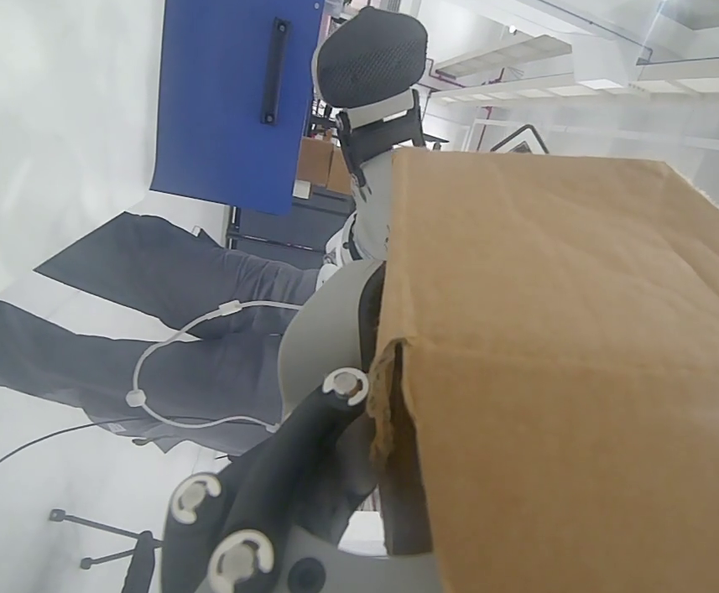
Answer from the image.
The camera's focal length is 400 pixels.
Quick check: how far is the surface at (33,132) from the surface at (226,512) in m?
around 0.341 m
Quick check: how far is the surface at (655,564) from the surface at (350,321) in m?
around 0.075 m
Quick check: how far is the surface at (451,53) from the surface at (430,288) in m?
around 7.931 m
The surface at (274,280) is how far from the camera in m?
around 0.907 m
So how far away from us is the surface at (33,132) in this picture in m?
around 0.292 m
